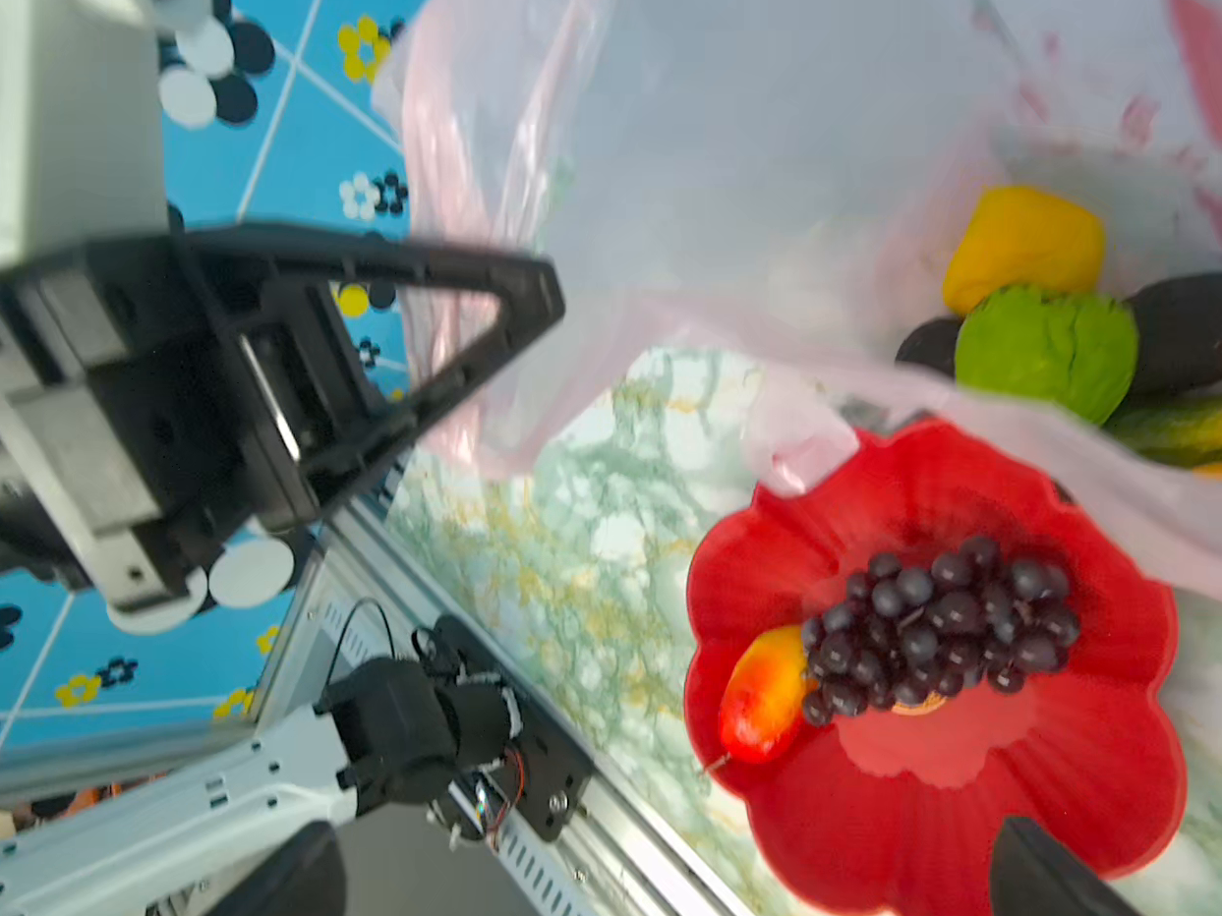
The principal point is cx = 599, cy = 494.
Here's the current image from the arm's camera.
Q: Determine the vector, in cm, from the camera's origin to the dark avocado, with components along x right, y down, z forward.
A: (24.1, -6.4, 28.9)
